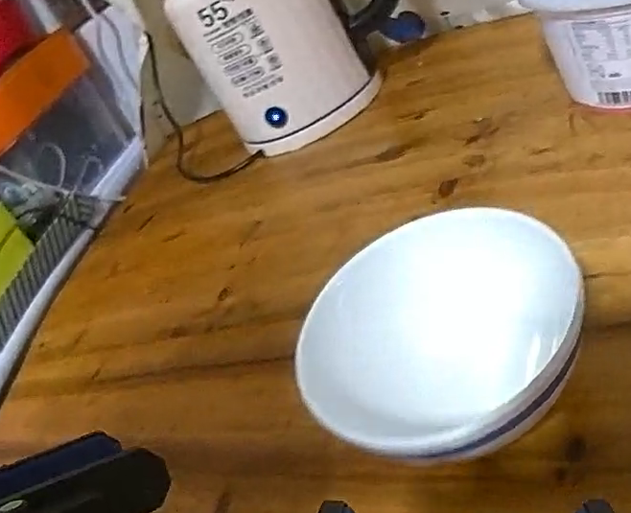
Looking at the point at (526, 408) and the point at (441, 179), the one further back is the point at (441, 179).
The point at (377, 24) sits 49.6 centimetres from the camera.
The z-distance from the camera to the point at (513, 266) is 22.4 centimetres.
In this image, the point at (308, 66) is behind the point at (621, 151) by roughly 17.0 centimetres.
